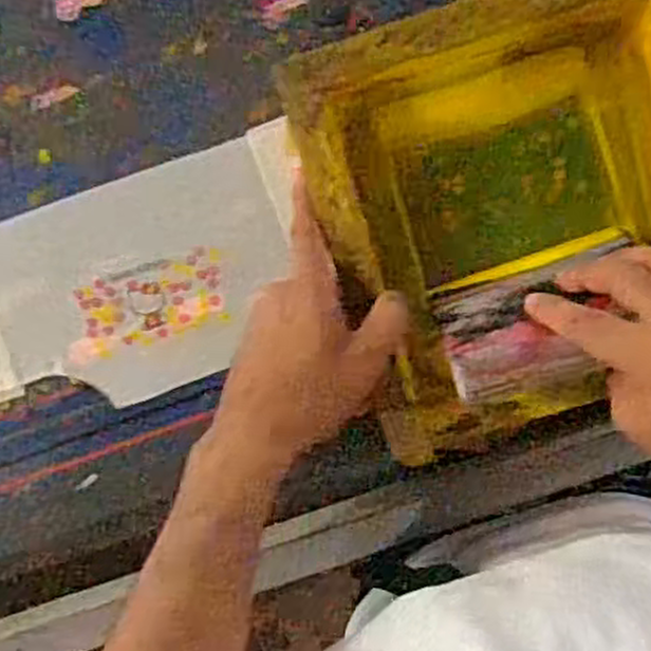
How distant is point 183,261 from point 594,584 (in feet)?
1.052

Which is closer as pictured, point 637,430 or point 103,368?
point 637,430

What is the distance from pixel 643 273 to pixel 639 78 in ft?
0.479

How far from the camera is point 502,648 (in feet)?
1.132

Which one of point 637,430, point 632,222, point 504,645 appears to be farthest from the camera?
point 632,222

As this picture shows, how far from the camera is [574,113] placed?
1.674 feet

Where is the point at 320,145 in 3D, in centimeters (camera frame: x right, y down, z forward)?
(-0.2, -10.4, 49.0)

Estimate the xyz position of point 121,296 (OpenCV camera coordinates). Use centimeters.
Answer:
(-13.2, -1.8, 55.7)

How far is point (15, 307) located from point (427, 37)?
313mm

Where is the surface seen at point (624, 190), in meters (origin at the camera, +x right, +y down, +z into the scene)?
(0.187, -0.084, 0.516)

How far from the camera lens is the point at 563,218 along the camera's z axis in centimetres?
52.2

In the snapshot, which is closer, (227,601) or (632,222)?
(227,601)

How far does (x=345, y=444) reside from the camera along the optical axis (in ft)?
1.609

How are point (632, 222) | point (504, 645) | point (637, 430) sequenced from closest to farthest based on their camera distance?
1. point (504, 645)
2. point (637, 430)
3. point (632, 222)

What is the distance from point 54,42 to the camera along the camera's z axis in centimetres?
54.9

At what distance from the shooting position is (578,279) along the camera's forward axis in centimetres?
46.7

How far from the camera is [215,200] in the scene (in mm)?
541

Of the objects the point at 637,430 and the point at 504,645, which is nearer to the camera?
the point at 504,645

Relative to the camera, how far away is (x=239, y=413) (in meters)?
0.469

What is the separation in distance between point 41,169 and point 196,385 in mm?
169

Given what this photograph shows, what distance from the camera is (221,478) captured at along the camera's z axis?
0.461 m

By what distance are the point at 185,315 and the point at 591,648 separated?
33.1 centimetres

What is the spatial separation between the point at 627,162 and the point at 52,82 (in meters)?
0.365
